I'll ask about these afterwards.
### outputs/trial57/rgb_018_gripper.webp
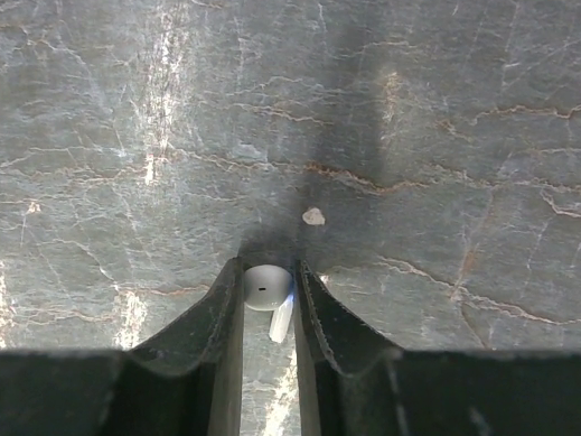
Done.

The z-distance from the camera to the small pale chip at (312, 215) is 144mm.
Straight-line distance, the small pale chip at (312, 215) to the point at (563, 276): 86mm.
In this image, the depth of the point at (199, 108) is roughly 133mm.
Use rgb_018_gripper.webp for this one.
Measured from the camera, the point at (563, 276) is 147mm away.
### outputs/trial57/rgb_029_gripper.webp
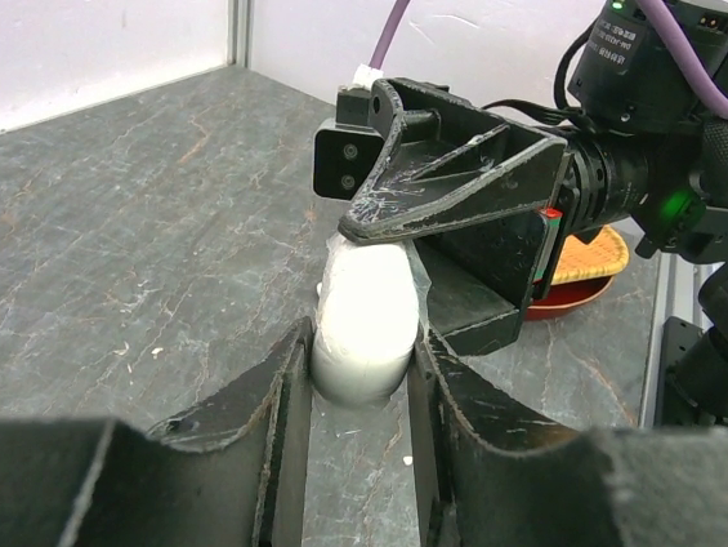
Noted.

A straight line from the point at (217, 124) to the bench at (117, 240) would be 263mm long.
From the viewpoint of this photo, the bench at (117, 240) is 465mm away.
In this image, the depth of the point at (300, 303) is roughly 449mm.
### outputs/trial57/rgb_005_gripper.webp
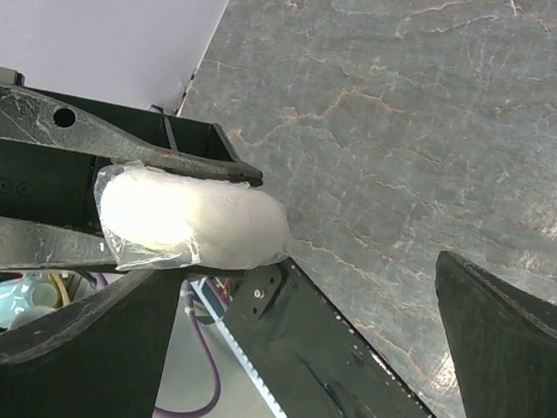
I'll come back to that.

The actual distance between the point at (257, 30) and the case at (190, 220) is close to 509mm.
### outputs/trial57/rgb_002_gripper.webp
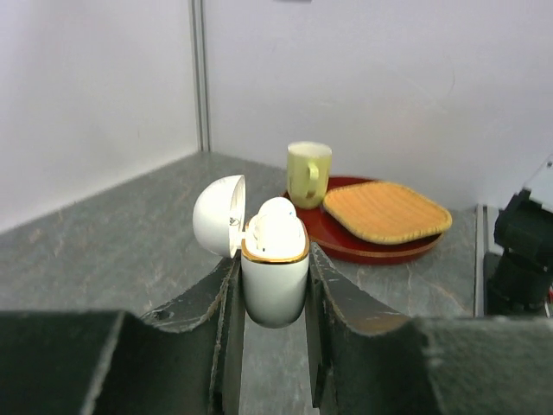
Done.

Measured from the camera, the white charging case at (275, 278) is 104mm away.
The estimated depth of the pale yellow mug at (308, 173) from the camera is 606mm.
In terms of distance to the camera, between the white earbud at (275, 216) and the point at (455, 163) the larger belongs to the point at (455, 163).
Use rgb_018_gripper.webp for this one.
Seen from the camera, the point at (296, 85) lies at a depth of 128mm.
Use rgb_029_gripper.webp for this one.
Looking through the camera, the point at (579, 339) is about 483mm away.
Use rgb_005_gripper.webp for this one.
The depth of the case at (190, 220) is 130mm.
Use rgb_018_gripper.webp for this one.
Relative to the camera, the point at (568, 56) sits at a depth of 120mm.
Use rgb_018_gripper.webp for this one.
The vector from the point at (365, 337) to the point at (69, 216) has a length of 116mm.
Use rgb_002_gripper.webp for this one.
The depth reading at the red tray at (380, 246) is 545mm.
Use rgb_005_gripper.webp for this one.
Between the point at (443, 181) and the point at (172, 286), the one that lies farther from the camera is the point at (443, 181).
